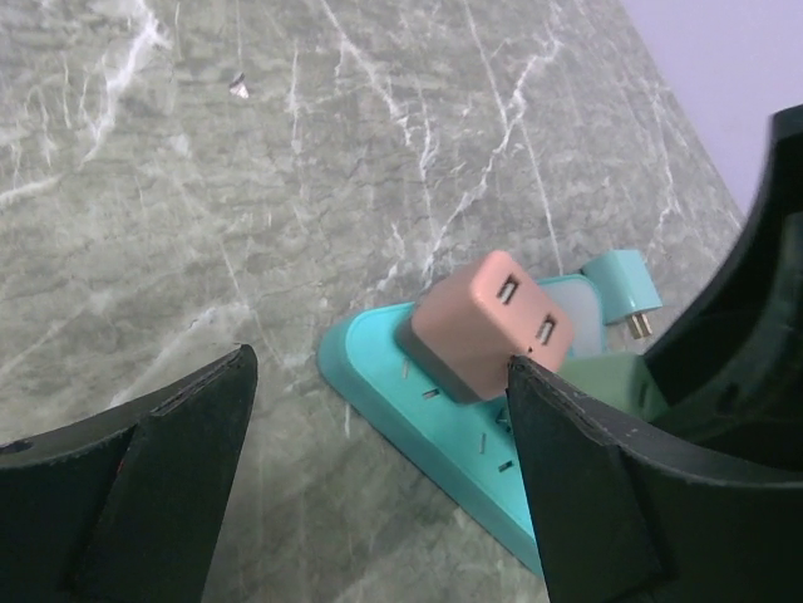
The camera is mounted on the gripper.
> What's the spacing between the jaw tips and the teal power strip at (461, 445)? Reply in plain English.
The teal power strip at (461, 445) is 2.2 inches away.
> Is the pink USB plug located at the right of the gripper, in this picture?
yes
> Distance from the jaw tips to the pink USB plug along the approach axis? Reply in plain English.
Approximately 0.4 inches.
